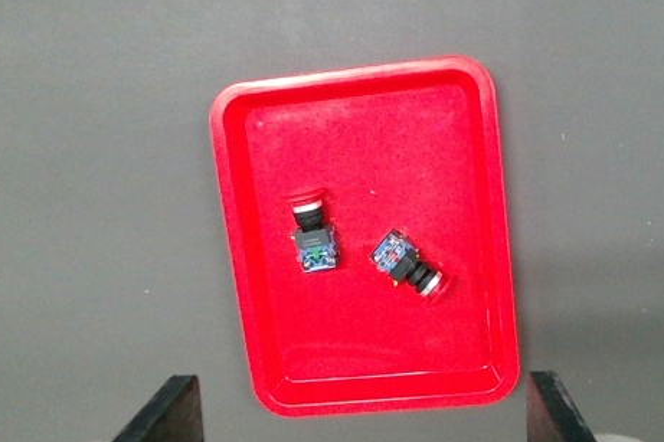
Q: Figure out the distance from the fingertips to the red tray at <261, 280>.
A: Approximately 420 mm.
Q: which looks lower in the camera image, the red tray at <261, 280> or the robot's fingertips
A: The robot's fingertips.
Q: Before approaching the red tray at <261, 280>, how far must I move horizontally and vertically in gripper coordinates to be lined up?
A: Left by 132 mm / down by 54 mm.
